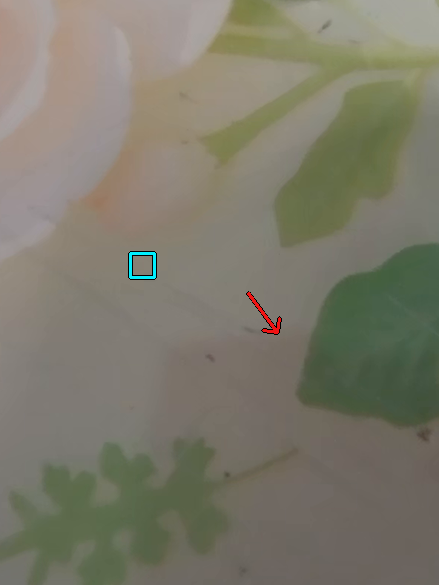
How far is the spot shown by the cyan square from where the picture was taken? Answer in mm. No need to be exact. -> 102
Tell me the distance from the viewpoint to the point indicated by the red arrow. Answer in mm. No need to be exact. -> 100
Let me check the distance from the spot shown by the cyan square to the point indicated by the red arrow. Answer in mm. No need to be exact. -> 28
